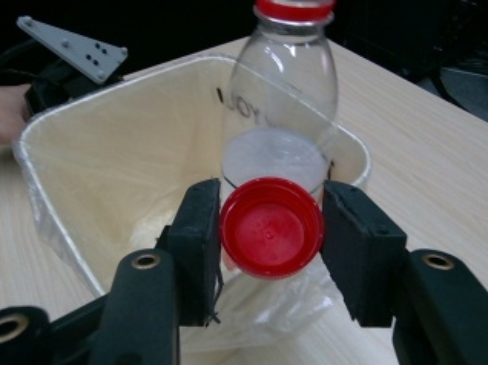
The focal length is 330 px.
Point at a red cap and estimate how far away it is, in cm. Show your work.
Pixel: (270, 215)
Endpoints: (271, 178), (271, 278)
Apparent size = 278 - 178 = 100 px
Physical size ≈ 2.8 cm
Distance = focal length * physical size / apparent size = 330 * 2.8 / 100 = 9.2 cm
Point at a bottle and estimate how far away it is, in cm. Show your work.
Pixel: (280, 126)
Endpoints: (224, 101), (336, 101)
Apparent size = 336 - 224 = 112 px
Physical size ≈ 5.4 cm
Distance = focal length * physical size / apparent size = 330 * 5.4 / 112 = 15.9 cm
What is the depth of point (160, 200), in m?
0.31
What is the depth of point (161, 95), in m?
0.25
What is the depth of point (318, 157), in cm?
16.9
